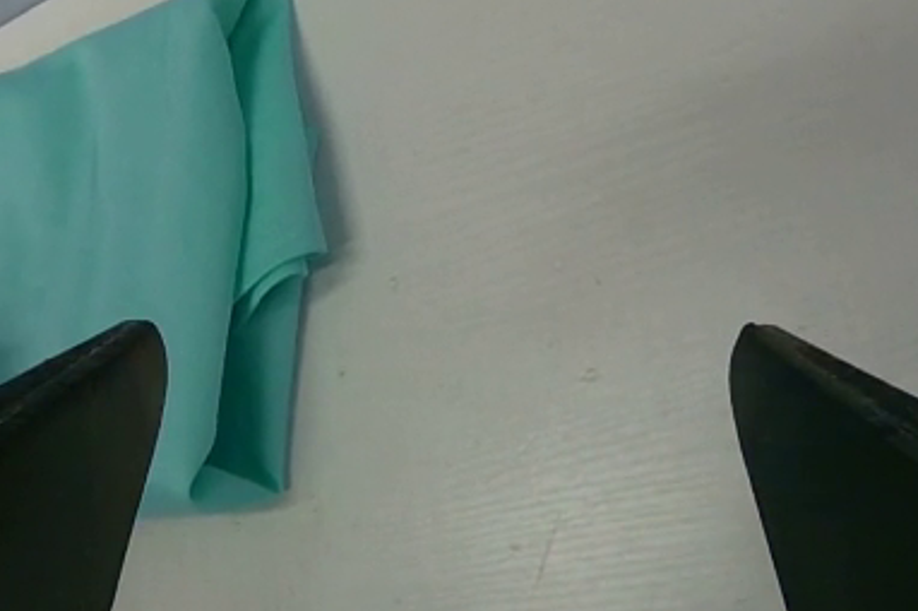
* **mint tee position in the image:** [106, 236]
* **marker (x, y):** can't see any marker
